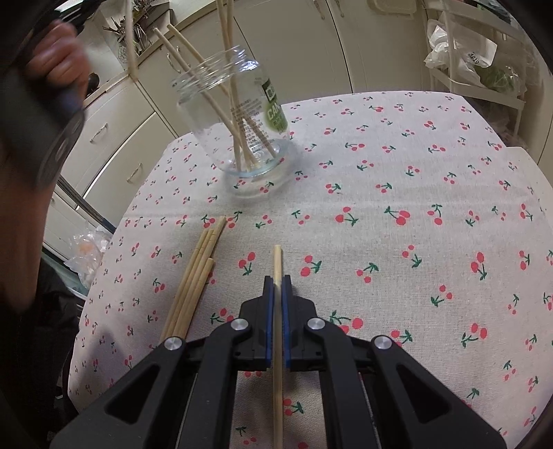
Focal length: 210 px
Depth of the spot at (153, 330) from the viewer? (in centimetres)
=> 14.2 cm or so.
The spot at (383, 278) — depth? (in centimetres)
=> It's about 11.1 cm away.
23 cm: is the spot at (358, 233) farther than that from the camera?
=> No
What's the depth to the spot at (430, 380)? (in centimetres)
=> It's about 4.2 cm away.
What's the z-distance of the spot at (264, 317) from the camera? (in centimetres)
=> 8.4 cm, roughly.
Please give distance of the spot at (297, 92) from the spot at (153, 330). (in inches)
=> ~39.5 in
